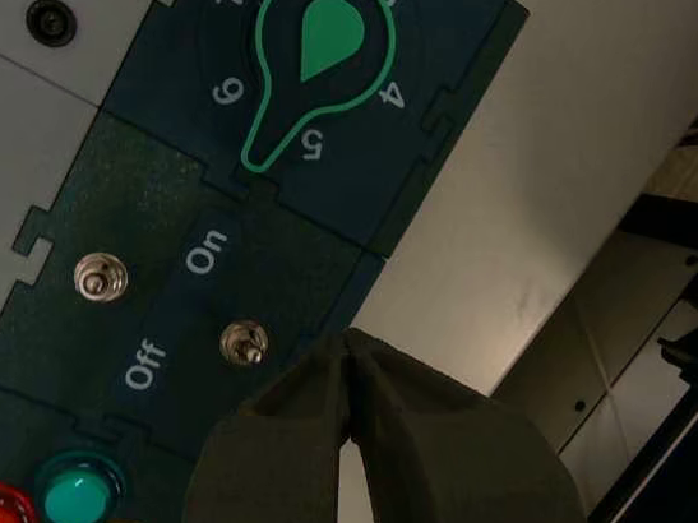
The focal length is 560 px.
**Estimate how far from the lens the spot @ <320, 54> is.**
156 millimeters or so.

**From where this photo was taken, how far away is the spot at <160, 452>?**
It's roughly 196 millimeters from the lens.

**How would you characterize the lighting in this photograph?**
The lighting is dim, leaving much of the scene dark.

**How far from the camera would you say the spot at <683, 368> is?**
The spot at <683, 368> sits about 356 millimeters away.

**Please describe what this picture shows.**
The picture shows dark gripper fingers in front of a dark control panel with metal toggle switches, a green teardrop marking surrounded by numbers, and partly visible red and green round parts in a corner.

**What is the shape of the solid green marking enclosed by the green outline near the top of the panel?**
The solid green marking has a teardrop shape, rounded at one end and pointed at the other.

